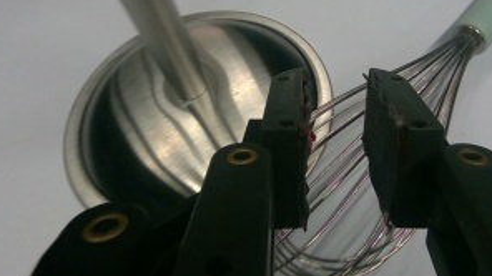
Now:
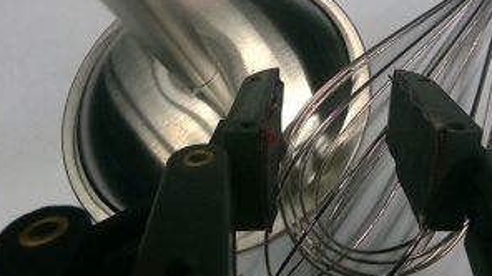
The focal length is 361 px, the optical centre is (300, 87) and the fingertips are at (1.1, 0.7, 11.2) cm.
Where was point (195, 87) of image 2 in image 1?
[187, 99]
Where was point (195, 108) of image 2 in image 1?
[181, 119]
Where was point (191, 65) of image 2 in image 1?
[187, 80]
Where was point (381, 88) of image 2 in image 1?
[338, 129]
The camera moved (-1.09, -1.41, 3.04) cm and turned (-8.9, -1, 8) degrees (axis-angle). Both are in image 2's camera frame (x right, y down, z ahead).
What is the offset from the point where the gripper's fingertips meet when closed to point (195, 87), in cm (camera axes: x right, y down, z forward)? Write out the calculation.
Same point in image 1: (187, 99)
Lens distortion: small
With the camera's turn undone = (187, 99) rotated by (8.9, 1, -8) degrees = (192, 58)
Disparity in y = 58 - 87 = -29 px
Pixels from centre = 58 - 87 = -29 px
Depth = (focal length * move down - pixels from centre * move ahead) / disparity = (361 * (-1.41) - (-29) * 3.04) / (-29) = (-509.01 - (-88.16)) / (-29) = -420.85 / (-29) = 14.5 cm
Right of the camera = (x - centre x) * depth / focal length = (195 - 300) * 14.5 / 361 = -4.2 cm
Down from the camera = (y - centre y) * depth / focal length = (87 - 87) * 14.5 / 361 = 0.0 cm
From the fingertips = (right, down, depth) - fingertips = (-4.2, 0.0, 14.5) - (1.1, 0.7, 11.2) = (-5.3, -0.7, 3.3) cm
Is that point where the fingertips would close? no
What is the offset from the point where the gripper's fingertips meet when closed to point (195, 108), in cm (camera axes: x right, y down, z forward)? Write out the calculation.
Same point in image 1: (181, 119)
Lens distortion: small
With the camera's turn undone = (181, 119) rotated by (8.9, 1, -8) degrees = (190, 79)
Disparity in y = 79 - 108 = -29 px
Pixels from centre = 79 - 87 = -8 px
Depth = (focal length * move down - pixels from centre * move ahead) / disparity = (361 * (-1.41) - (-8) * 3.04) / (-29) = (-509.01 - (-24.32)) / (-29) = -484.69 / (-29) = 16.7 cm
Right of the camera = (x - centre x) * depth / focal length = (195 - 300) * 16.7 / 361 = -4.9 cm
Down from the camera = (y - centre y) * depth / focal length = (108 - 87) * 16.7 / 361 = 1.0 cm
From the fingertips = (right, down, depth) - fingertips = (-4.9, 1.0, 16.7) - (1.1, 0.7, 11.2) = (-6.0, 0.3, 5.5) cm
Is that point where the fingertips would close? no
